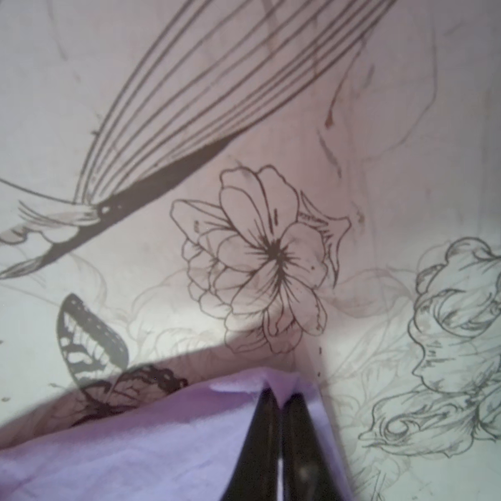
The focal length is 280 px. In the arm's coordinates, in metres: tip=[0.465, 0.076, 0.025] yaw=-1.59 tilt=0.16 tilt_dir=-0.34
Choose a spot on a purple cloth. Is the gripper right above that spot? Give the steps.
Purple cloth: at (163, 451)
Spot straight below the gripper: (281, 386)
Error right in the image ≈ -0.045 m
Error up in the image ≈ -0.024 m
Image right, in the arm's axes = (cos(yaw), sin(yaw)) = (cos(-1.59), sin(-1.59)) = (-0.019, -1.000)
Image up, in the arm's axes = (-sin(yaw), cos(yaw)) = (1.000, -0.019)
Move = error right × image right + error up × image up = -0.045 × (-0.019, -1.000) + (-0.024) × (1.000, -0.019) = (-0.023, 0.045) m
Goal = tip + move = (0.465, 0.076) + (-0.023, 0.045) = (0.442, 0.121) m
Distance to move = √((-0.023)² + 0.045²) = 0.051 m
Lined up (within 0.02 m)? 0.051 ≥ 0.02, so no
